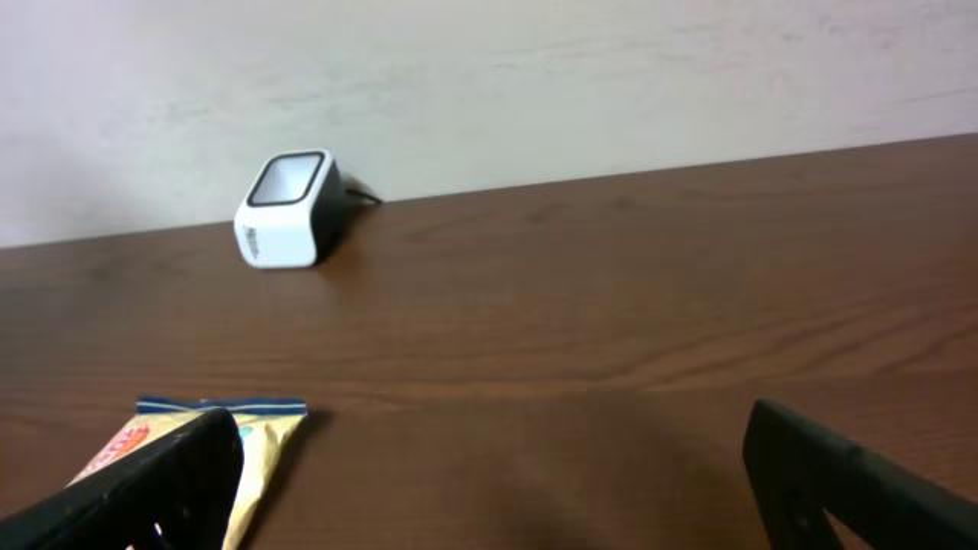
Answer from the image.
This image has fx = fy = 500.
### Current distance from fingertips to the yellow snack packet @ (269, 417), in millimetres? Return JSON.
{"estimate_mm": 251}

